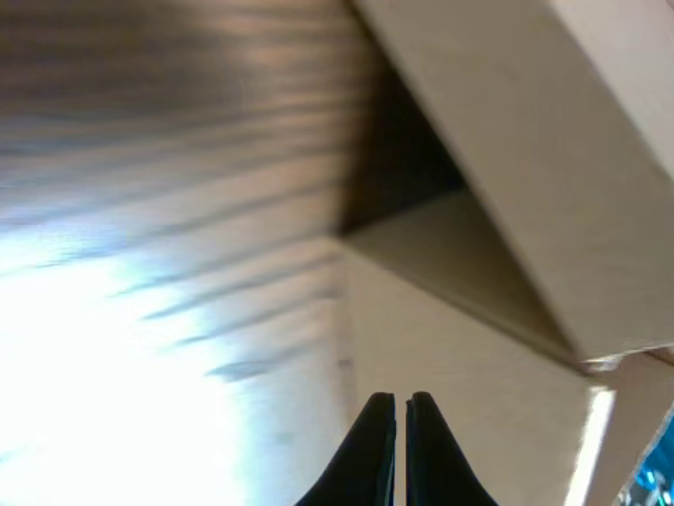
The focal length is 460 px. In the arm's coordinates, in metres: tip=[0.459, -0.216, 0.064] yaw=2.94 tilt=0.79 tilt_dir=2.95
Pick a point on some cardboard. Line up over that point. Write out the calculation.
Cardboard: pixel (603, 135)
Spot straight below the gripper: (228, 288)
Offset right in the image ≈ 0.059 m
Offset up in the image ≈ 0.051 m
Image right, in the arm's axes = (cos(yaw), sin(yaw)) = (cos(2.94), sin(2.94)) = (-0.980, 0.200)
Image up, in the arm's axes = (-sin(yaw), cos(yaw)) = (-0.200, -0.980)
Move = offset right × image right + offset up × image up = 0.059 × (-0.980, 0.200) + 0.051 × (-0.200, -0.980) = (-0.068, -0.038) m
New position = tip + move = (0.459, -0.216) + (-0.068, -0.038) = (0.391, -0.254) m
Distance to move = √((-0.068)² + (-0.038)²) = 0.078 m
Lined up before moving (within 0.02 m)? 0.078 ≥ 0.02, so no
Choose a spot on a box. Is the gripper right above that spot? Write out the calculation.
Box: pixel (457, 336)
Spot straight below the gripper: (228, 288)
Offset right in the image ≈ 0.048 m
Offset up in the image ≈ -0.016 m
Image right, in the arm's axes = (cos(yaw), sin(yaw)) = (cos(2.94), sin(2.94)) = (-0.980, 0.200)
Image up, in the arm's axes = (-sin(yaw), cos(yaw)) = (-0.200, -0.980)
Move = offset right × image right + offset up × image up = 0.048 × (-0.980, 0.200) + (-0.016) × (-0.200, -0.980) = (-0.044, 0.025) m
New position = tip + move = (0.459, -0.216) + (-0.044, 0.025) = (0.415, -0.191) m
Distance to move = √((-0.044)² + 0.025²) = 0.051 m
Lined up (within 0.02 m)? 0.051 ≥ 0.02, so no
